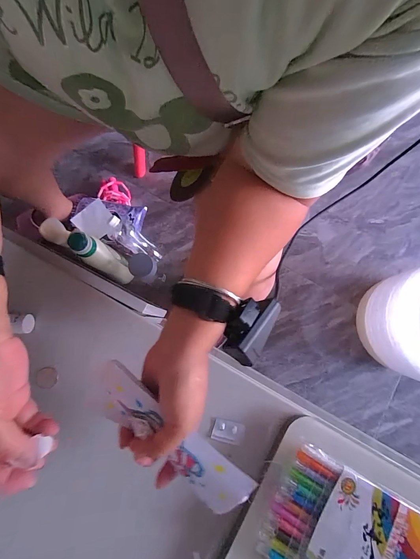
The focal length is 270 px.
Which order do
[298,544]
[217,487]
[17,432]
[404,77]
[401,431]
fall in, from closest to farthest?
[404,77], [17,432], [217,487], [298,544], [401,431]

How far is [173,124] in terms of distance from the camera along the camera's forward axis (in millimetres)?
266

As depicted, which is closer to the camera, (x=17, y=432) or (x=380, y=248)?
(x=17, y=432)

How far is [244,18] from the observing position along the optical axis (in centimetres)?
14.5

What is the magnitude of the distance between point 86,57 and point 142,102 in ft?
0.164

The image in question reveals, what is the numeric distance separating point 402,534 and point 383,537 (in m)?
0.018

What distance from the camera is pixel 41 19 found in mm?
187

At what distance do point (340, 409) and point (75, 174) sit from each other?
95.1cm

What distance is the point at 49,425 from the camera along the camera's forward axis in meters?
0.247

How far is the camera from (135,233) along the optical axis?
69.4 centimetres

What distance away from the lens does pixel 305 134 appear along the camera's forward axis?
19.5cm

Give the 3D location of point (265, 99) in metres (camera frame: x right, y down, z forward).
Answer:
(0.043, -0.139, 0.211)

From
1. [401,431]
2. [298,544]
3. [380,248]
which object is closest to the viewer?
[298,544]

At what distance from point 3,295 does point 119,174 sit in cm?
63.8

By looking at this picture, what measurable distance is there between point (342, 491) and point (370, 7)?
1.270 ft

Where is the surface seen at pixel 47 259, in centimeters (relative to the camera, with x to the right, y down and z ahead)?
(-21.5, -2.6, 36.2)

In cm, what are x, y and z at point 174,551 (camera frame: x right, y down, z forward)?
(-4.0, 31.1, 31.3)

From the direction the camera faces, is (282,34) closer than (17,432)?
Yes

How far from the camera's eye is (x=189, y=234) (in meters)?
0.769

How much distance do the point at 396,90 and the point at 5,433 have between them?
0.338 m

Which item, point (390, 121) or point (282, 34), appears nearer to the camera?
point (282, 34)

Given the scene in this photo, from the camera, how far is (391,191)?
2.614 feet

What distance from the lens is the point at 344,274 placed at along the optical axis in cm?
75.8
